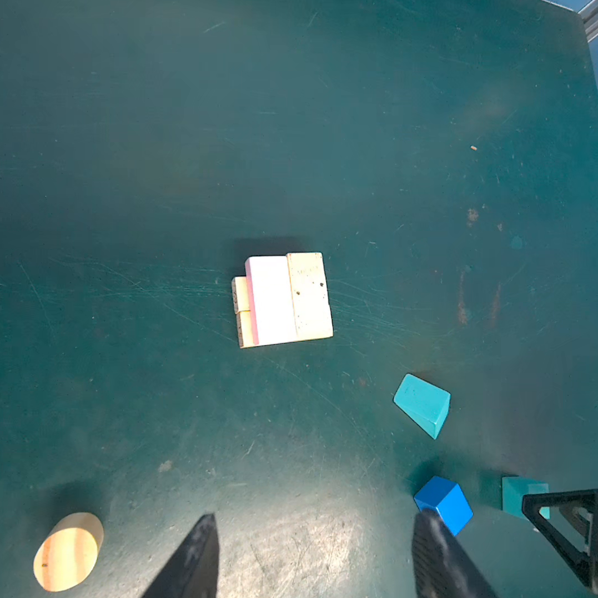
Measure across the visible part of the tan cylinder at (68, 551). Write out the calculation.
Physical size ~ 3.0 cm
Endpoints: (47, 537), (93, 568)
Apparent size = sqrt((93 - 47)**2 + (568 - 537)**2) = 55 px
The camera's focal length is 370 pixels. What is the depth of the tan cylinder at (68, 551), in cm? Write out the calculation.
Depth = focal length * physical size / apparent size = 370 * 3.0 / 55 = 20.2 cm
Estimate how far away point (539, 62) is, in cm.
49.3
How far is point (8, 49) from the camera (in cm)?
25.1
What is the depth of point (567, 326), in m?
0.445
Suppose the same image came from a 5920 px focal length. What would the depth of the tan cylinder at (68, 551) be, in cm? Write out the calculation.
Depth = focal length * physical size / apparent size = 5920 * 3.0 / 55 = 322.9 cm
